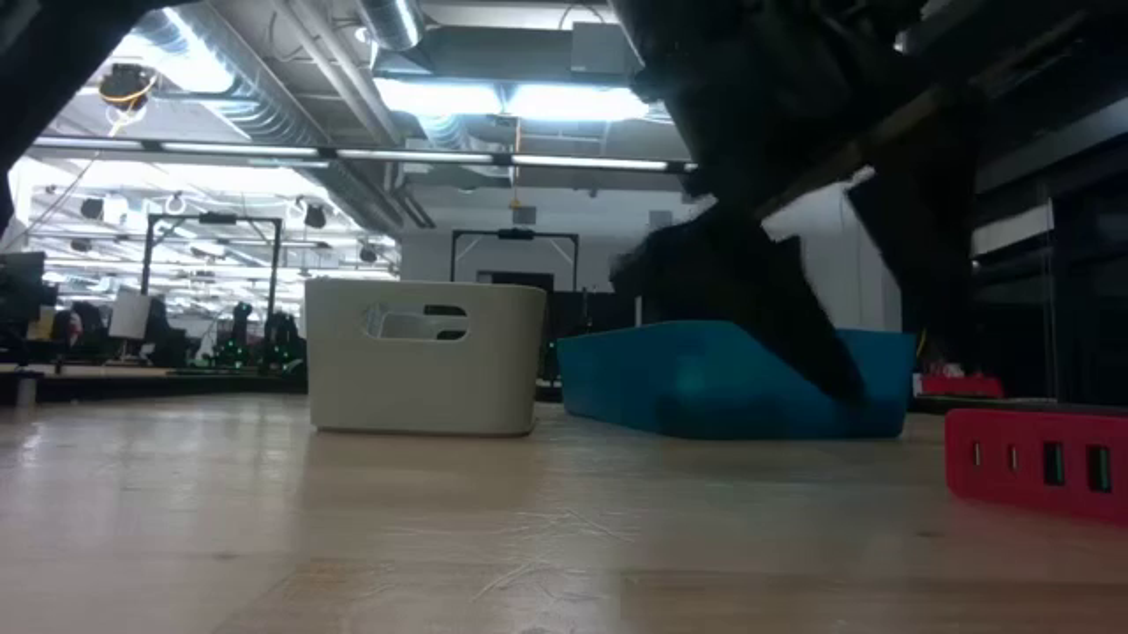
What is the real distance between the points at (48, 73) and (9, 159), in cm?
7.0
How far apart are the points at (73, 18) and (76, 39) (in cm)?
1.3
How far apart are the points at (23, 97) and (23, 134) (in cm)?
2.8
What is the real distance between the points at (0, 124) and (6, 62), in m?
0.04
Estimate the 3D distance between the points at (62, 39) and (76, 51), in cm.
1.0
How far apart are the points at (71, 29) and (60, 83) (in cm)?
3.8
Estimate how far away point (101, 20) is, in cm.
33.6
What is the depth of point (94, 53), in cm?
34.8
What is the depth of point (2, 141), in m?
0.36
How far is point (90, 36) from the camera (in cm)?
33.9
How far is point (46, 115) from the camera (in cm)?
35.9
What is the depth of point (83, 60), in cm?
34.7
